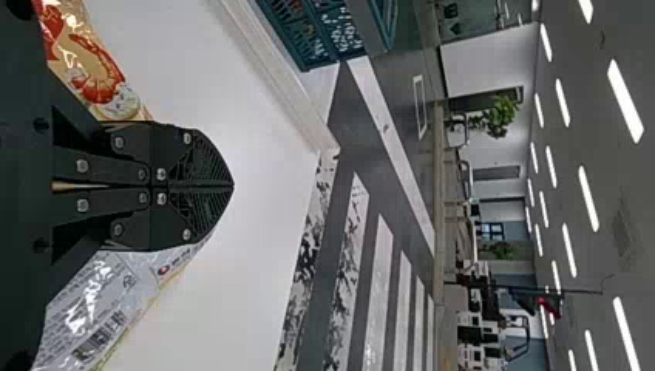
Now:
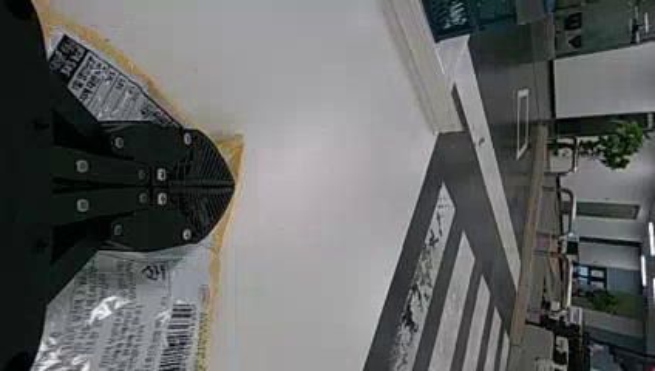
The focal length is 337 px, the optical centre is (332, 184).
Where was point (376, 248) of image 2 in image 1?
[269, 270]
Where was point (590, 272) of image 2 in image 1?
[491, 228]
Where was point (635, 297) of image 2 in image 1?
[525, 242]
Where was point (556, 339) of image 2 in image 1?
[470, 291]
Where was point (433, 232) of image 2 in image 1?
[351, 220]
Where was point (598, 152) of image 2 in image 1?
[484, 125]
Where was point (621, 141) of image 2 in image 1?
[499, 114]
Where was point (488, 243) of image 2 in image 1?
[404, 220]
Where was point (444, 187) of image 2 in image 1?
[356, 177]
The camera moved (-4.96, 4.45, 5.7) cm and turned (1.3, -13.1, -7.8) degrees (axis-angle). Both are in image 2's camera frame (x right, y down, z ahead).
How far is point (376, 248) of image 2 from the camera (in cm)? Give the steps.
Same point in image 1: (269, 270)
Lens distortion: small
With the camera's turn undone = (269, 270) rotated by (-1.3, 13.1, 7.8) degrees = (335, 272)
Parallax in x = 335 - 376 = -41 px
Pixels from centre = 335 - 332 = 3 px
Depth = (focal length * move right - pixels from centre * move ahead) / parallax = (337 * (-4.96) - 3 * 5.7) / (-41) = (-1671.52 - 17.1) / (-41) = -1688.62 / (-41) = 41.2 cm
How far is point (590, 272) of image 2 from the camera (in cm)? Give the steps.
Same point in image 1: (491, 228)
Lens distortion: small
With the camera's turn undone = (491, 228) rotated by (-1.3, 13.1, 7.8) degrees = (590, 273)
Parallax in y = 273 - 272 = 1 px, too small to triangulate
Depth by eye: about 1141.2 cm
